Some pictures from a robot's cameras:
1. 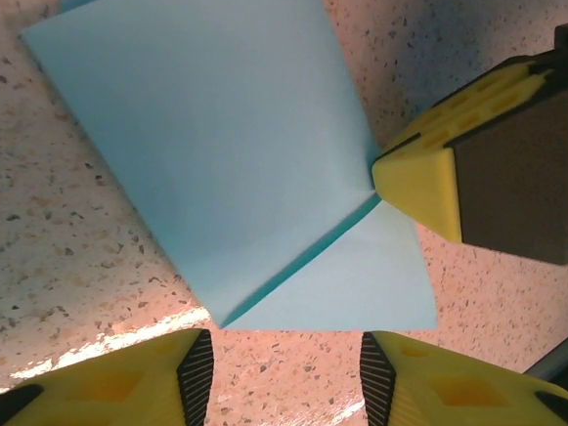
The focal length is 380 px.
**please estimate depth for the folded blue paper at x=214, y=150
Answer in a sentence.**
The distance between the lens and the folded blue paper at x=214, y=150 is 0.130 m.

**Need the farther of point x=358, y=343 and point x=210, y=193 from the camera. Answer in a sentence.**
Between point x=358, y=343 and point x=210, y=193, the one lying at greater depth is point x=358, y=343.

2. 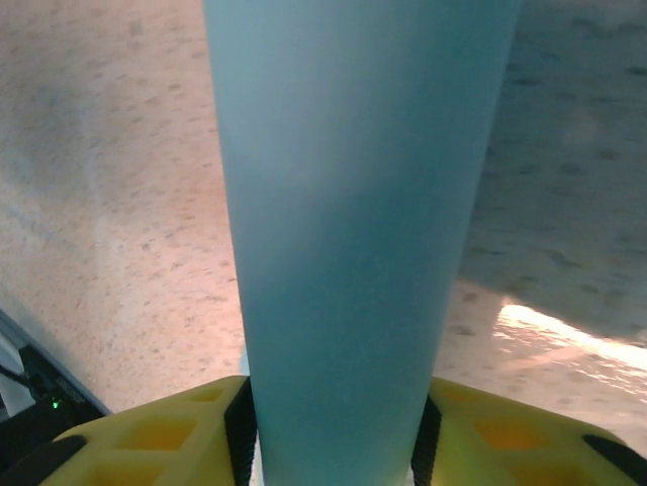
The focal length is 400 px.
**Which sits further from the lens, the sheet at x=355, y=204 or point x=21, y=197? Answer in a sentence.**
Comparing point x=21, y=197 with the sheet at x=355, y=204, the object at greater depth is point x=21, y=197.

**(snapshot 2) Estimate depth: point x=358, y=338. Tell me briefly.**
Point x=358, y=338 sits 0.061 m from the camera.

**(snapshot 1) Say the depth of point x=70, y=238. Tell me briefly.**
From the lens, point x=70, y=238 is about 0.112 m away.

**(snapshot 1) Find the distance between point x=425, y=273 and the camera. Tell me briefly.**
The range from the camera to point x=425, y=273 is 0.197 m.

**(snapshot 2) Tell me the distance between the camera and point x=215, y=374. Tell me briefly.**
The scene depth at point x=215, y=374 is 0.215 m.

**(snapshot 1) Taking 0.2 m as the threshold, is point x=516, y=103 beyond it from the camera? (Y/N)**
N

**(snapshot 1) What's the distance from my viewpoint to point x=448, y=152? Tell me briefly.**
The z-distance from the camera to point x=448, y=152 is 0.117 m.

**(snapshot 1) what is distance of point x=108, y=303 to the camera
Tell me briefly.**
Point x=108, y=303 lies at roughly 0.120 m from the camera.

